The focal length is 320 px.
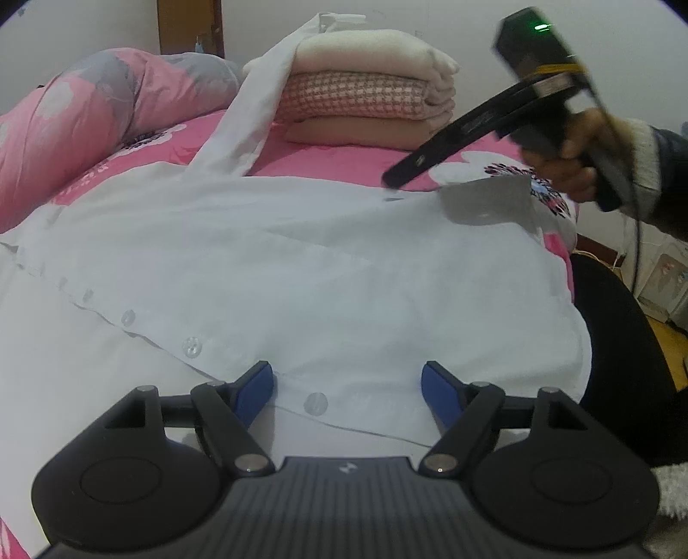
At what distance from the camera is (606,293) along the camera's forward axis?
0.203m

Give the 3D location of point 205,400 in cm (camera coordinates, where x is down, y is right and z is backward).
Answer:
(3.2, -4.2, -8.6)

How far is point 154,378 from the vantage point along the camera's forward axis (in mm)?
148

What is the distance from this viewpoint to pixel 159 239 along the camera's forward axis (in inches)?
9.46

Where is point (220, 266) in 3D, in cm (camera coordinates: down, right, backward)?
(-2.0, -8.7, -21.1)

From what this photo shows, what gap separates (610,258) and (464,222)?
4.337ft

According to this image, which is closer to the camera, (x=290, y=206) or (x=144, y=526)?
(x=144, y=526)

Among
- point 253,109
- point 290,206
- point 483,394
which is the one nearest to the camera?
point 483,394

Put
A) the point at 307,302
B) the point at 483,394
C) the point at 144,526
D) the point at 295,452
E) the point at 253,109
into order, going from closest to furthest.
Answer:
the point at 144,526, the point at 483,394, the point at 295,452, the point at 307,302, the point at 253,109

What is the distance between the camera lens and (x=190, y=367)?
0.154 metres

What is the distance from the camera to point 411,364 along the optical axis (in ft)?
0.507

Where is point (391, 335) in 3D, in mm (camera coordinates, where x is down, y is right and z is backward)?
(21, 24, -168)

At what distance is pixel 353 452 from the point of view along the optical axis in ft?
0.407

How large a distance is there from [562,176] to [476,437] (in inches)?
9.19

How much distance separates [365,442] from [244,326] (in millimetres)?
92

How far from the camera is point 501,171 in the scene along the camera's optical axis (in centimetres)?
35.5

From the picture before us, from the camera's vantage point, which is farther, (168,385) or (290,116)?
(290,116)

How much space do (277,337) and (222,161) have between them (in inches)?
11.05

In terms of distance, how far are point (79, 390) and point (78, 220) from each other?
281 millimetres

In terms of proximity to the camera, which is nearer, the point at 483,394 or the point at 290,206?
the point at 483,394

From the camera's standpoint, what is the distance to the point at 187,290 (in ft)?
0.645

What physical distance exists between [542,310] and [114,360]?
26.4 centimetres

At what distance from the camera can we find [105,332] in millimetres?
171
